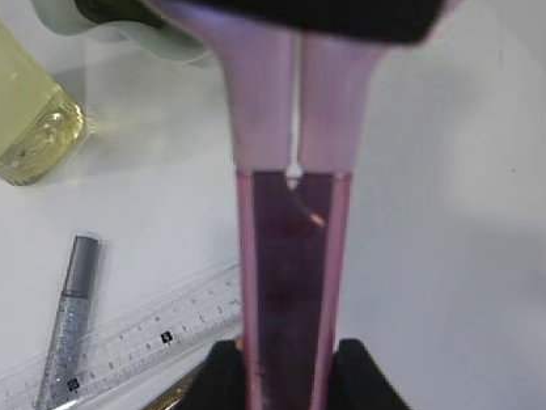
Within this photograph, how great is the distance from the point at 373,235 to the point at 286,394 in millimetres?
232

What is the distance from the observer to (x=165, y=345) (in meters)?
0.333

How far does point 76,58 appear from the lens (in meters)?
0.402

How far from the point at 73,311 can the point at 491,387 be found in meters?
0.215

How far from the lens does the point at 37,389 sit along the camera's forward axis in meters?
0.335

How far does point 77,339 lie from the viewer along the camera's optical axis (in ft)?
1.107

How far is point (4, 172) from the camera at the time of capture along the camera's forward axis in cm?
36.3

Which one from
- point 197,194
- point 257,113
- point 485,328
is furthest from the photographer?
point 197,194

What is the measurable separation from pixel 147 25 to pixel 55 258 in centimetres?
14.0

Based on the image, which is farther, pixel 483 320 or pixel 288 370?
pixel 483 320

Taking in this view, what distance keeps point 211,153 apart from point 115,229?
6.8 centimetres

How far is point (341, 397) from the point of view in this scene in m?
0.096

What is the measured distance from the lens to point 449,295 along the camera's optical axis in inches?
12.71

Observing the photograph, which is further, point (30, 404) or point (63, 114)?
point (63, 114)

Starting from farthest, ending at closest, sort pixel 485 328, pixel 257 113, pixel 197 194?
pixel 197 194 > pixel 485 328 > pixel 257 113

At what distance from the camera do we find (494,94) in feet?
1.160

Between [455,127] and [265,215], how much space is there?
27.2 centimetres

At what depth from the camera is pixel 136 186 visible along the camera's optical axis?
36.9cm

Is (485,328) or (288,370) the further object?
(485,328)

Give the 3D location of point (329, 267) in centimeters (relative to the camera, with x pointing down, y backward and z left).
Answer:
(1.0, -10.5, -0.9)

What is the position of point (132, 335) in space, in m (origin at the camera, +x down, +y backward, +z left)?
(0.069, -0.337, 0.073)

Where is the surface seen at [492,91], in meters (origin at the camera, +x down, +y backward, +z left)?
(-0.063, -0.354, -0.121)

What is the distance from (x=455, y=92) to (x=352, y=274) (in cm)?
11.8
